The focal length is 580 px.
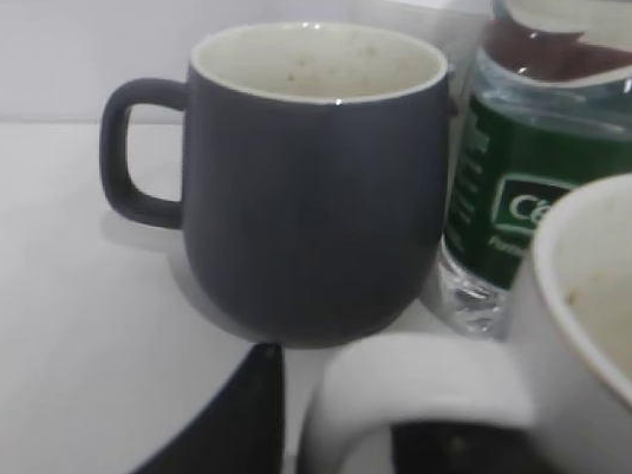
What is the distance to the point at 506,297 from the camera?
0.590ft

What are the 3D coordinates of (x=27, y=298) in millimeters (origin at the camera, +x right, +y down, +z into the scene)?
(-99, 21, 204)

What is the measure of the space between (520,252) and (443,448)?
102mm

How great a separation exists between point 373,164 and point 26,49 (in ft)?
0.78

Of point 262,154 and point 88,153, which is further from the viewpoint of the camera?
point 88,153

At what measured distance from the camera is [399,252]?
174mm

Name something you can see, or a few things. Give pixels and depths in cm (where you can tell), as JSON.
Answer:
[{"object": "water bottle", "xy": [560, 166]}, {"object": "dark grey mug", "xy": [313, 190], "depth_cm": 15.4}]

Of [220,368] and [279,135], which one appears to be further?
[220,368]

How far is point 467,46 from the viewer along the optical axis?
198 mm

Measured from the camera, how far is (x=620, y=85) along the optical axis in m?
0.14

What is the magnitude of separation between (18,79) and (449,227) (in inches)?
9.87

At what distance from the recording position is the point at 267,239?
0.16 m

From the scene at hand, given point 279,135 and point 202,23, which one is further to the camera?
point 202,23

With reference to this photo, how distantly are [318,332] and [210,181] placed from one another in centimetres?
5.7

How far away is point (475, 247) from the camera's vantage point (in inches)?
7.10

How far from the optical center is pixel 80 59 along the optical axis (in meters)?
0.31

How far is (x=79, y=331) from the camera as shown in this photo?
0.628 ft

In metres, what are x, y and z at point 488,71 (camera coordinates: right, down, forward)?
(0.047, -0.045, 0.159)
